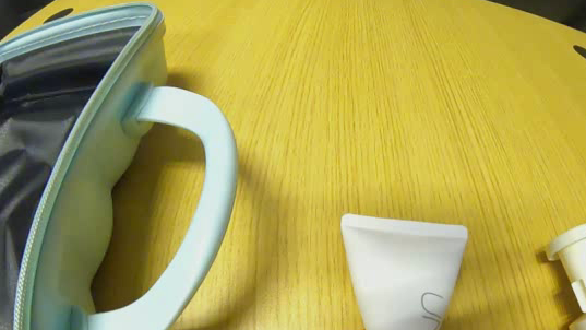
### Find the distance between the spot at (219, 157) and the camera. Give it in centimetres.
roughly 14.1cm

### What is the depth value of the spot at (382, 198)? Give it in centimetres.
roughly 18.9cm

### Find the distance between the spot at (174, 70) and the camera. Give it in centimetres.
roughly 28.4cm

